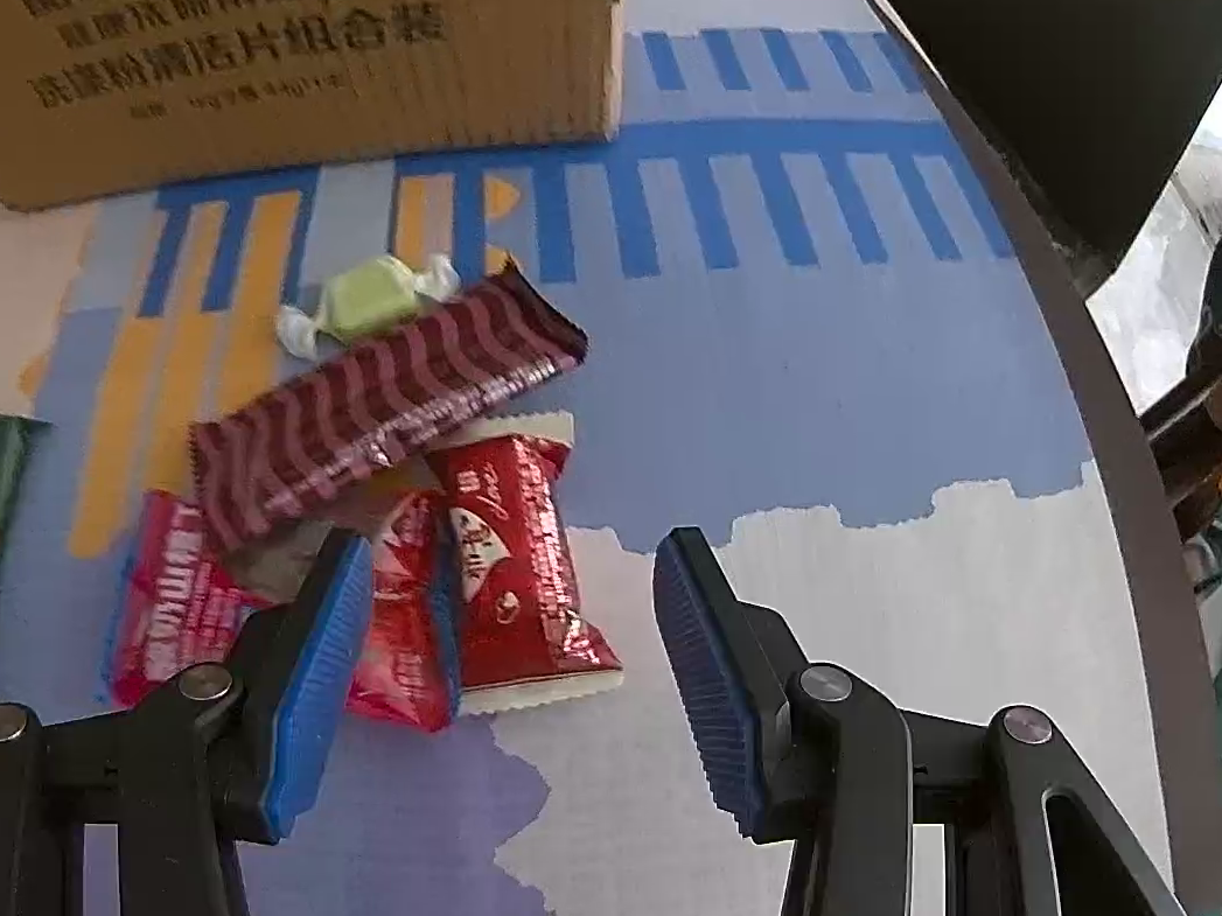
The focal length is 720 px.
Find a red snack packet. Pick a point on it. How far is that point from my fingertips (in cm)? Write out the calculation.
Where the fingertips would meet: pixel (519, 550), depth ≈ 12.9 cm
Red snack packet: pixel (272, 462), depth ≈ 15.6 cm
Forward = object depth − fingertip depth = 15.6 − 12.9 = 2.7 cm
Right of the fingertips ≈ -5.6 cm
Down from the fingertips ≈ -1.2 cm
Straight-line distance = √(forward² + right² + down²) = √(2.7² + (-5.6)² + (-1.2)²) = 6.3 cm
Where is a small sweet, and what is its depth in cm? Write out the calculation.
Pixel: (383, 288)
Edge pixels: (278, 337), (450, 261)
Apparent size = √((450 − 278)² + (337 − 261)²) = 188 px
True size ≈ 5.2 cm
Depth = focal length × true size ÷ apparent size = 720 × 5.2 ÷ 188 = 19.9 cm
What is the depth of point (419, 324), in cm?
17.8
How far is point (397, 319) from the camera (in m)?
0.181
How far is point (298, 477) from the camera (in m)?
0.150
